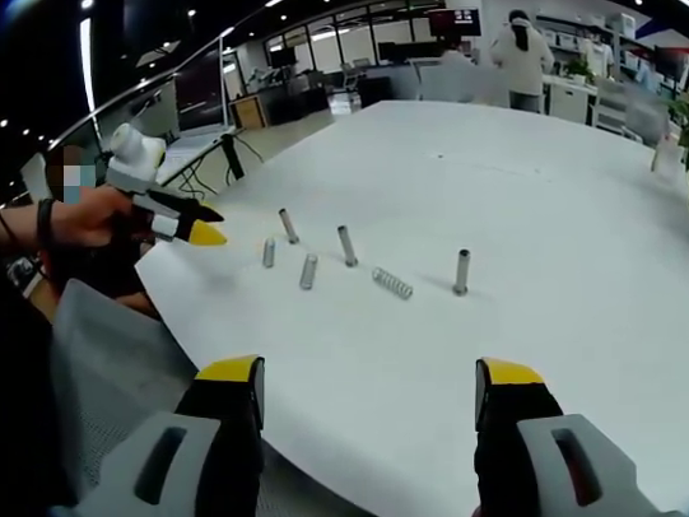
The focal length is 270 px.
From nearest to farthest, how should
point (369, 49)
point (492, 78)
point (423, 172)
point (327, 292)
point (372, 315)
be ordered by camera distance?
1. point (372, 315)
2. point (327, 292)
3. point (423, 172)
4. point (492, 78)
5. point (369, 49)

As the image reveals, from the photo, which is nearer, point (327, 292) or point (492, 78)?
point (327, 292)

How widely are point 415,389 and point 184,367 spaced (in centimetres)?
29.8

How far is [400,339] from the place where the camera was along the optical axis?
0.845 ft

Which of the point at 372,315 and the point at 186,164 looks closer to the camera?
the point at 372,315

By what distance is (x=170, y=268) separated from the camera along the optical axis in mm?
451

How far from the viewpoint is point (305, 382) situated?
244 mm

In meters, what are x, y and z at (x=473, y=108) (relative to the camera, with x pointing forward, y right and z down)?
(0.825, 0.482, -0.568)

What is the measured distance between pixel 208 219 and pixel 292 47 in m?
5.466

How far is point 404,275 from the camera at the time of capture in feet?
1.046

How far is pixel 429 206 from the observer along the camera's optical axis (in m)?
0.409

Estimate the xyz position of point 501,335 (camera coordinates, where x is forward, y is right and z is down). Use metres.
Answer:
(0.228, 0.154, 0.079)

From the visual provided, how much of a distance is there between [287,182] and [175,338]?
41.4 cm

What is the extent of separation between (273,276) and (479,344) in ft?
0.901

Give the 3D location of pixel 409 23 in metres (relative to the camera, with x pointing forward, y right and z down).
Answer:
(3.601, 1.153, -4.513)

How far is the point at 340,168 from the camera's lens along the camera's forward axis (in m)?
0.585

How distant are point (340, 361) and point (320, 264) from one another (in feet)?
0.488

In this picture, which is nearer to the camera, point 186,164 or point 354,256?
point 354,256

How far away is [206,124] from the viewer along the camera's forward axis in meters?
0.581

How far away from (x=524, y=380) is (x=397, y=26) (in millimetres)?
5907

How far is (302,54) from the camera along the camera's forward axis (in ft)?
15.132

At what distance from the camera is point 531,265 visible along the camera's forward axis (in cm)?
27.7

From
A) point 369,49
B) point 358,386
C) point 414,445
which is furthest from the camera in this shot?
point 369,49
